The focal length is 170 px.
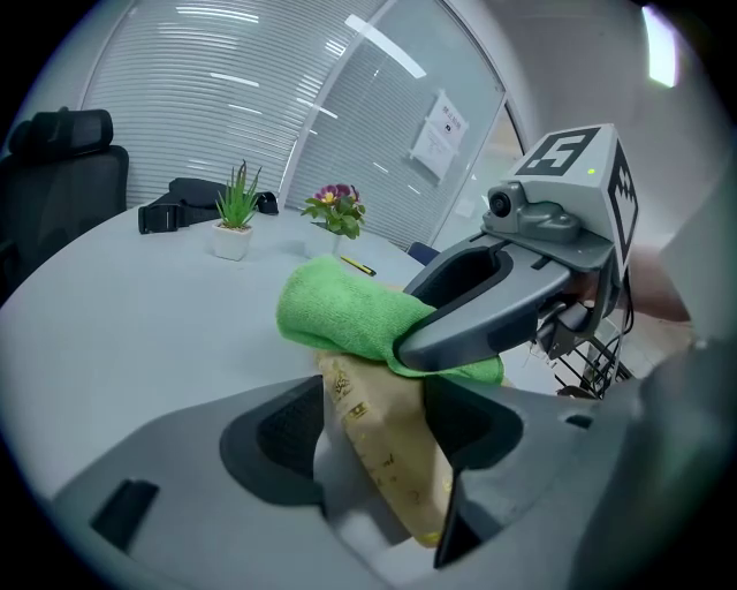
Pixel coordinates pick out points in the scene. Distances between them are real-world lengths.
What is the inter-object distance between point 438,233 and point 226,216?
4.430 feet

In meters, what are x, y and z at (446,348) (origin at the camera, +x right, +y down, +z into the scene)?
(0.045, 0.033, 0.096)

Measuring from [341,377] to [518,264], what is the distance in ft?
0.459

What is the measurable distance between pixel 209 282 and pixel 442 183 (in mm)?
1304

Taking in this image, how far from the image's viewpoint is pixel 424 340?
3.93 inches

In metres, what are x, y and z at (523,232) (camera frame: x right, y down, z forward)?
(0.116, -0.046, 0.103)

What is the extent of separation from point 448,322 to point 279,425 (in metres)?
0.096

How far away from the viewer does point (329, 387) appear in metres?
0.107

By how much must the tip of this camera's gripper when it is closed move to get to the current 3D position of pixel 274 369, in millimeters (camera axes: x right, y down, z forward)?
(-83, 7, 9)

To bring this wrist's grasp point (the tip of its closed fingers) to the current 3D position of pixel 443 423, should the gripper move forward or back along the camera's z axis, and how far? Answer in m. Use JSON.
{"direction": "back", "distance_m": 0.056}

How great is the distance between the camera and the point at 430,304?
142 mm

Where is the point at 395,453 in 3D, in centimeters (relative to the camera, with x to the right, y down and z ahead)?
(1.2, 8.0, 6.7)

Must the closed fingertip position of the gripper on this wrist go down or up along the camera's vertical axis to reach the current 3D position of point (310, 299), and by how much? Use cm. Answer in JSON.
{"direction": "up", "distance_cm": 5.0}

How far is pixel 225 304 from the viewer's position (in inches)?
5.70

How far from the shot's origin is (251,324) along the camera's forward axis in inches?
5.63

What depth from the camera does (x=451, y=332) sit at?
3.71 inches

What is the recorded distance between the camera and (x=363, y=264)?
0.424 meters

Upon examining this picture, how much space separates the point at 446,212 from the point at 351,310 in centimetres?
138.0

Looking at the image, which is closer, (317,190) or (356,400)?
(356,400)

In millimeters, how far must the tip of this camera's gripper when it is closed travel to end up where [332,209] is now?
261

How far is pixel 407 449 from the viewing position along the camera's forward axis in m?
0.069

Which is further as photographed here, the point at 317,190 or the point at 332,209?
the point at 317,190

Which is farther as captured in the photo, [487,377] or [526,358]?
[526,358]

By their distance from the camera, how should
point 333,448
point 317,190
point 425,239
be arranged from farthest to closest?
point 425,239 → point 317,190 → point 333,448

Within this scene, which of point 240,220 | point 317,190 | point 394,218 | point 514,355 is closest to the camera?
point 240,220

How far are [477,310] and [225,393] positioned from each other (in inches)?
6.65

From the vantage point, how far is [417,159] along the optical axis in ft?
2.715
